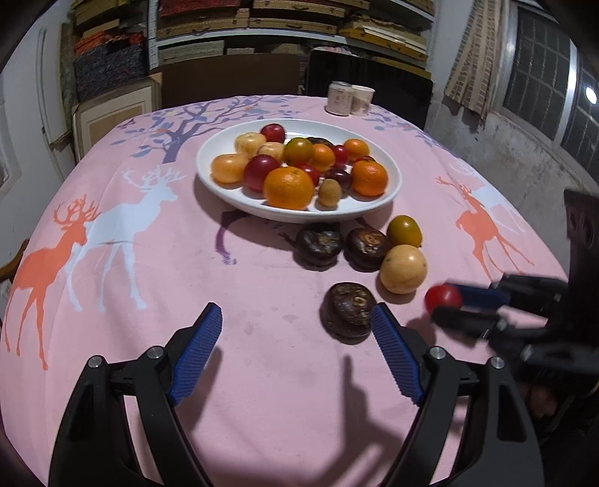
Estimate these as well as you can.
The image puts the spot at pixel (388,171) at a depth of 27.5 centimeters.
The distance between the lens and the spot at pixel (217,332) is 10.9 centimeters.
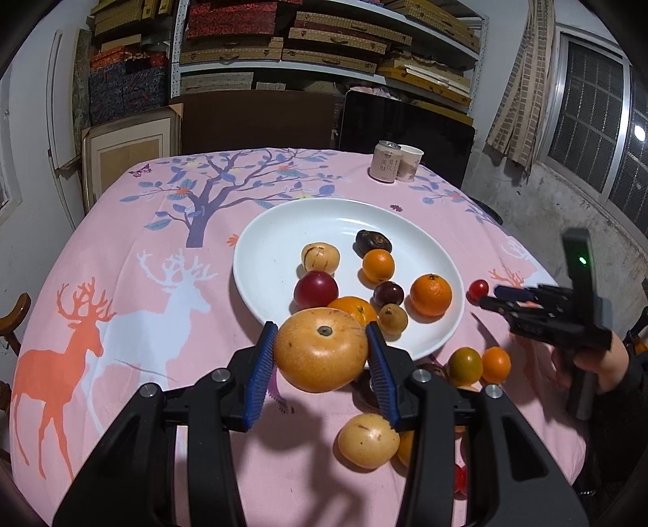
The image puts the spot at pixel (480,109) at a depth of 127.1 centimeters.
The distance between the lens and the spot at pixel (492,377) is 18.6 centimeters.
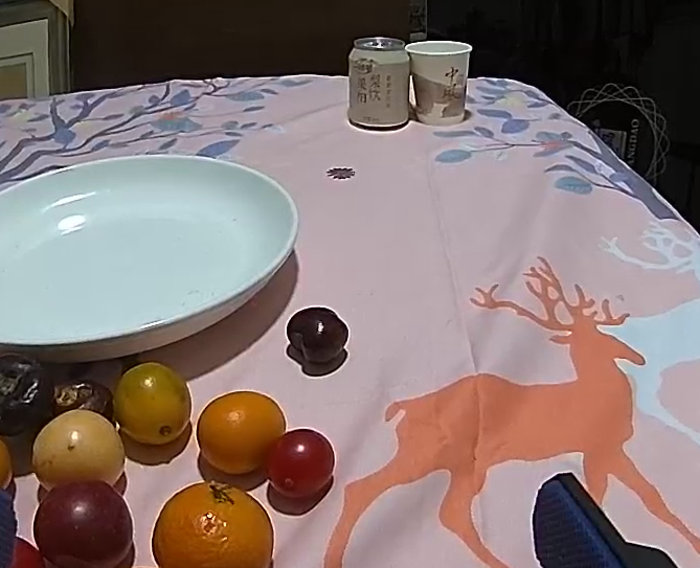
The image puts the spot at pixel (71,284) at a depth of 39.6 centimeters.
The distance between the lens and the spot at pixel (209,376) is 33.5 centimeters.
